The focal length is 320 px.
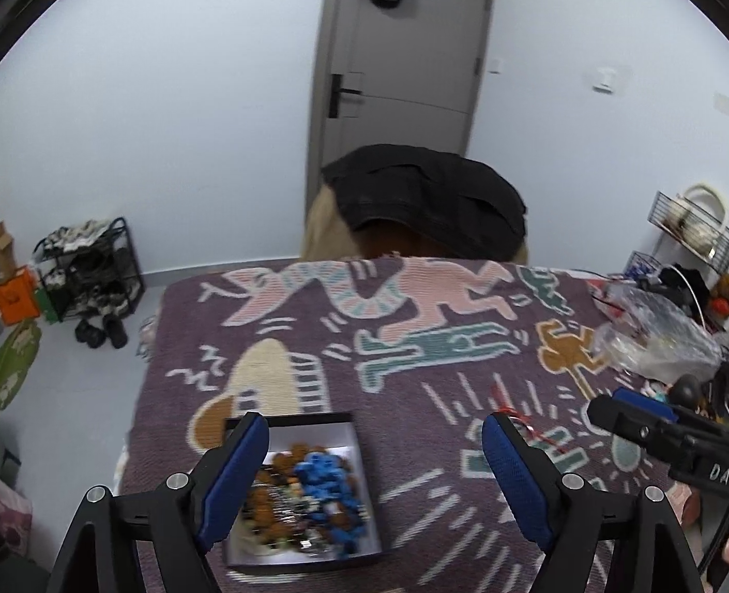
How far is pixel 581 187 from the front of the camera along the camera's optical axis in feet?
3.075

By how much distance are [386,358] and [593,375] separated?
310 mm

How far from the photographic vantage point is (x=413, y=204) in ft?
2.111

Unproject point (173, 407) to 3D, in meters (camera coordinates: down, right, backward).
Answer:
(0.107, -0.196, -0.267)

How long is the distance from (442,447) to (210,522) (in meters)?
0.259

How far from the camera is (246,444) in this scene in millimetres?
89

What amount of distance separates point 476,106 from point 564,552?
1.913 meters

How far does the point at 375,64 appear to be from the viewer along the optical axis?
1.265 metres

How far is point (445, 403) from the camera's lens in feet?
1.037

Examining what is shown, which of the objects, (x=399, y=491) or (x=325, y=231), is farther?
(x=325, y=231)

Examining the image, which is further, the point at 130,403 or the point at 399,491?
the point at 130,403

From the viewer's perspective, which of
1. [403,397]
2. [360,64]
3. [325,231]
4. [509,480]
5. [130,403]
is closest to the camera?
[509,480]

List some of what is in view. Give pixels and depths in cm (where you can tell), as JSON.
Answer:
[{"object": "black box", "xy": [302, 492], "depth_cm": 20.0}, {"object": "black jacket", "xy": [423, 202], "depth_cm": 67.5}, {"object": "patterned purple cloth", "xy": [423, 342], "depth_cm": 39.3}, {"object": "clear plastic bag", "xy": [650, 342]}]

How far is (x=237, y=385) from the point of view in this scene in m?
0.308

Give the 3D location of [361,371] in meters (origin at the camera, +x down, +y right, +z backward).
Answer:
(0.082, -0.003, -0.344)

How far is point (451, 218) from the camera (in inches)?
26.49

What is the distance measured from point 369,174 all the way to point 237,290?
38.0 centimetres

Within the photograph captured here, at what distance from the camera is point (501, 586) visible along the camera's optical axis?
0.156 metres
